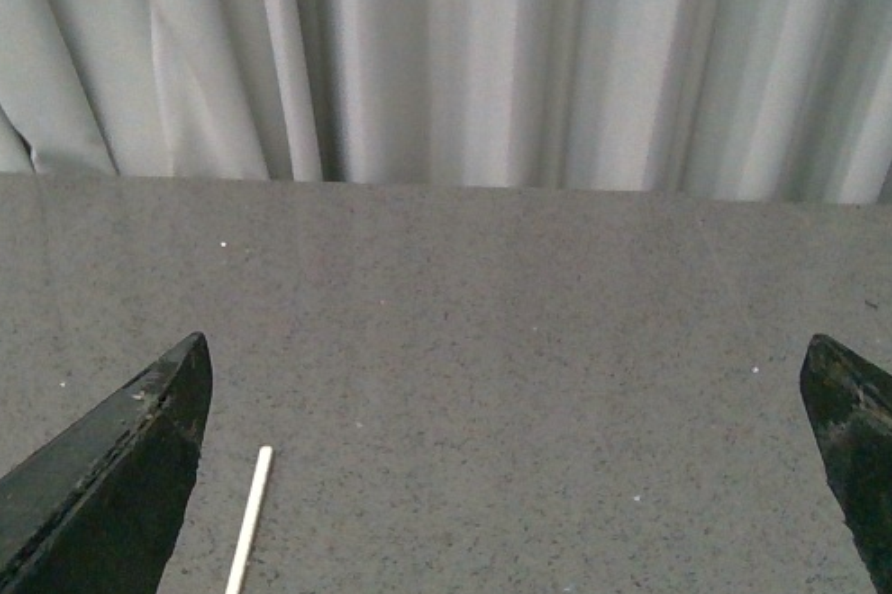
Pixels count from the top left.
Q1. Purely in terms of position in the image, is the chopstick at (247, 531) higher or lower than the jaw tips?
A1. Lower.

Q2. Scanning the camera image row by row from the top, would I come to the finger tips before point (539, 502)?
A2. Yes.

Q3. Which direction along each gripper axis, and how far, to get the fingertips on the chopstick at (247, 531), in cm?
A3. 10.8 centimeters left, then 27.9 centimeters down, then 16.3 centimeters forward.

